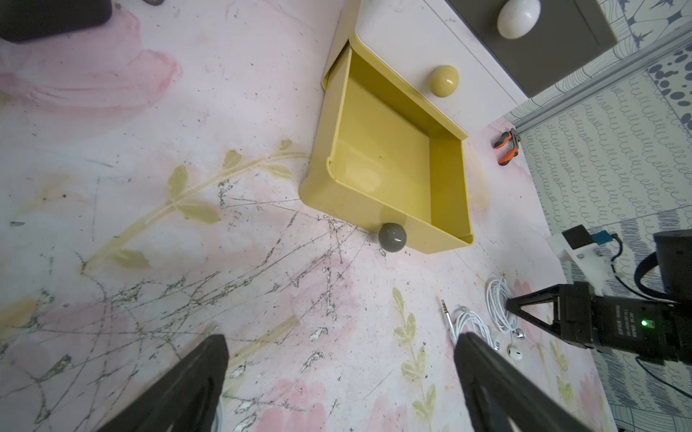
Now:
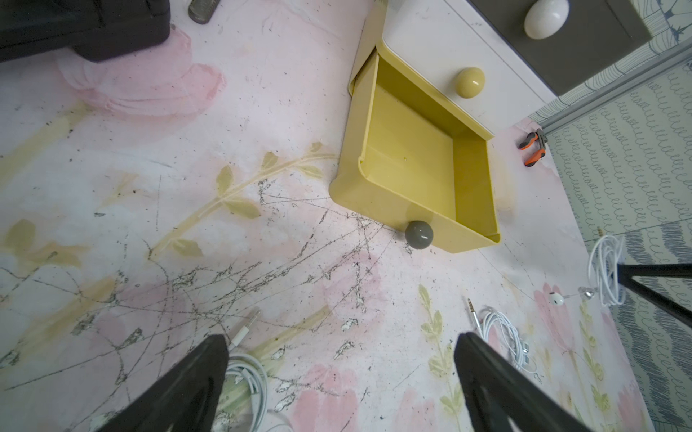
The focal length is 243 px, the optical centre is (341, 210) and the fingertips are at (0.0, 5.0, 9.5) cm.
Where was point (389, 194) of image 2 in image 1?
[361, 196]
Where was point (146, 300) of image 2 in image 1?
[78, 322]
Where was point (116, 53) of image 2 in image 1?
[43, 33]
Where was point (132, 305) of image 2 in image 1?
[59, 329]
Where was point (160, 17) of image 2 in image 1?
out of view
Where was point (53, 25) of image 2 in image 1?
out of view
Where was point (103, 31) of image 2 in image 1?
[25, 6]
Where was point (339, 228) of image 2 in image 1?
[309, 231]
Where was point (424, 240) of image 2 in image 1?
[398, 243]
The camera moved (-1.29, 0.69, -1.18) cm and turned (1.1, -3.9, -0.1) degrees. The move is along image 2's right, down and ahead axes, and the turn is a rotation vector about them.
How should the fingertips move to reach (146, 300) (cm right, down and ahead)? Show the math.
Same point in image 1: (78, 322)
Lens distortion: small
With the camera's turn undone = (78, 322) rotated by (-1.1, 3.9, 0.1) degrees = (109, 320)
Shift in x = 109 - 146 = -37 px
Pixels from centre = 109 - 341 = -232 px
Depth = (focal length × move right - pixels from centre × move ahead) / shift = (243 × (-1.29) - (-232) × (-1.18)) / (-37) = (-313.47 - 273.76) / (-37) = -587.23 / (-37) = 15.9 cm
Right of the camera ≈ -12.7 cm
Down from the camera ≈ 5.6 cm
Offset = (right, down, depth) - fingertips = (-12.7, 5.6, 15.9) - (0.0, 5.0, 9.5) = (-12.7, 0.6, 6.4) cm
Is that point where the fingertips would close? no
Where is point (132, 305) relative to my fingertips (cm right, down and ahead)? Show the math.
Same point in image 1: (59, 329)
Lens distortion: small
With the camera's turn undone = (59, 329) rotated by (-1.1, 3.9, 0.1) degrees = (93, 326)
Shift in x = 93 - 132 = -39 px
Pixels from centre = 93 - 341 = -248 px
Depth = (focal length × move right - pixels from centre × move ahead) / shift = (243 × (-1.29) - (-248) × (-1.18)) / (-39) = (-313.47 - 292.64) / (-39) = -606.11 / (-39) = 15.5 cm
Right of the camera ≈ -13.3 cm
Down from the camera ≈ 5.7 cm
Offset = (right, down, depth) - fingertips = (-13.3, 5.7, 15.5) - (0.0, 5.0, 9.5) = (-13.3, 0.7, 6.0) cm
Is that point where the fingertips would close? no
